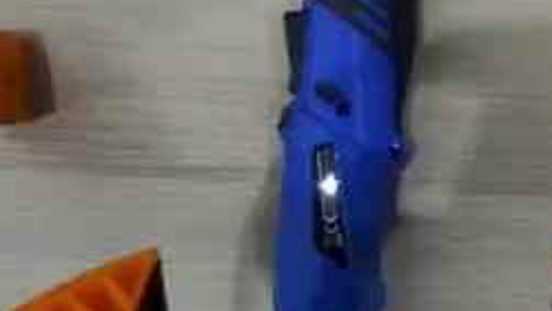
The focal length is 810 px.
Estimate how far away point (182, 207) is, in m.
0.376
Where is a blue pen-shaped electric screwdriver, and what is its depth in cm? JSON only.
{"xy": [351, 29], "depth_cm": 32.6}
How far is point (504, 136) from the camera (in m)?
0.367
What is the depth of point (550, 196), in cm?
36.9
